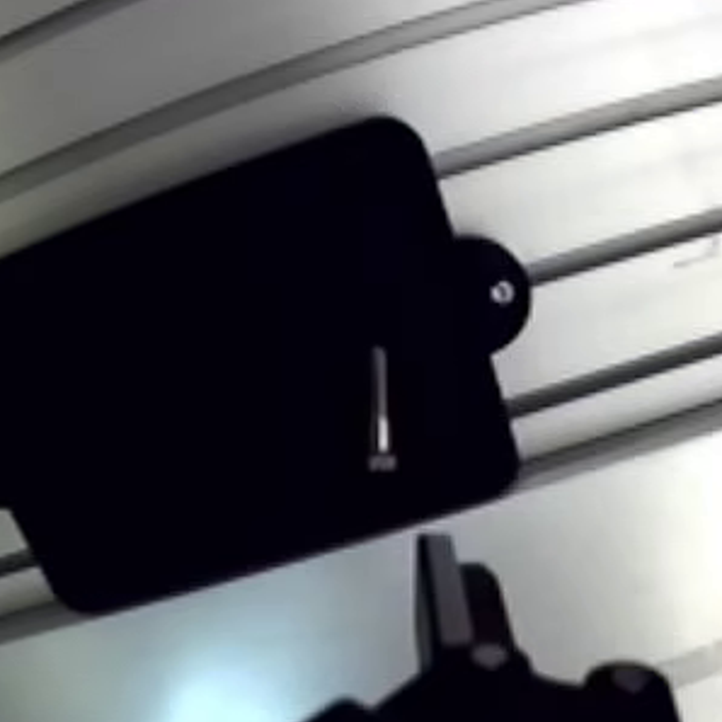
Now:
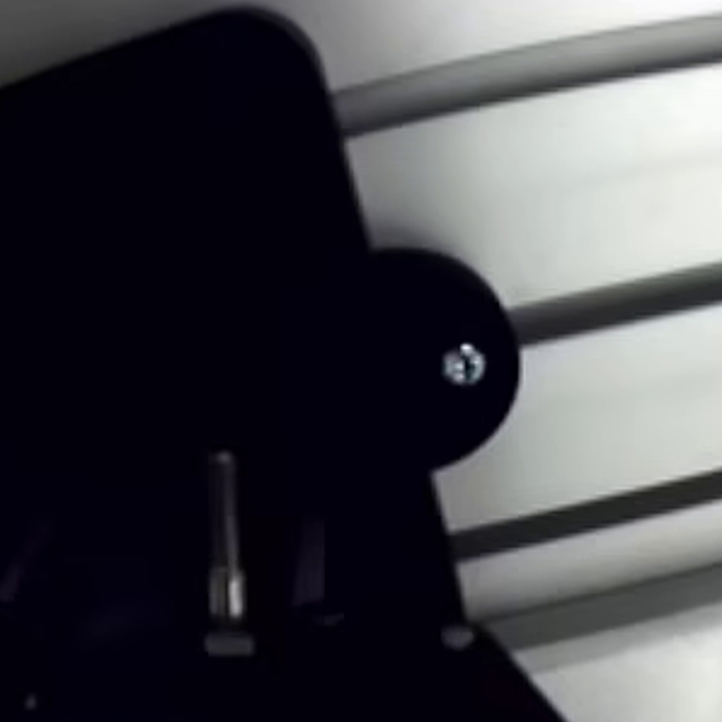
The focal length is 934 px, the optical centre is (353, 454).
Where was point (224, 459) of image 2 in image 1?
[377, 352]
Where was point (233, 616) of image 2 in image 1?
[382, 446]
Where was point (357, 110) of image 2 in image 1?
[443, 164]
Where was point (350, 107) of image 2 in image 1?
[439, 163]
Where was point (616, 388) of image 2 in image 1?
[586, 307]
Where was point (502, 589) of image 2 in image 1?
[535, 438]
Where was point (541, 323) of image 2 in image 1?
[542, 272]
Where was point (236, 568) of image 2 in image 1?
[384, 417]
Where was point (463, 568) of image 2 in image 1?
[515, 422]
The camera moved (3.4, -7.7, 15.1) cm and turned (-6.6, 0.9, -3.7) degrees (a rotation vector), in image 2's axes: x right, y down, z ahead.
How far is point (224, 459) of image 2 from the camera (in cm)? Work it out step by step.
Match in image 1: (377, 352)
Lens distortion: small
Corrected for the turn = (377, 352) rotated by (6.6, -0.9, 3.7) degrees = (373, 243)
Disparity in y = 243 − 459 = -216 px
Pixels from centre = 243 − 454 = -211 px
Depth = (focal length × move down − pixels from centre × move ahead) ÷ disparity = (934 × (-7.7) − (-211) × 15.1) ÷ (-216) = (-7191.8 − (-3186.1)) ÷ (-216) = -4005.7 ÷ (-216) = 18.5 cm
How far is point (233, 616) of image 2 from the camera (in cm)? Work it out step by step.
Match in image 1: (382, 446)
Lens distortion: small
Corrected for the turn = (382, 446) rotated by (6.6, -0.9, 3.7) degrees = (371, 339)
Disparity in y = 339 − 616 = -277 px
Pixels from centre = 339 − 454 = -115 px
Depth = (focal length × move down − pixels from centre × move ahead) ÷ disparity = (934 × (-7.7) − (-115) × 15.1) ÷ (-277) = (-7191.8 − (-1736.5)) ÷ (-277) = -5455.3 ÷ (-277) = 19.7 cm
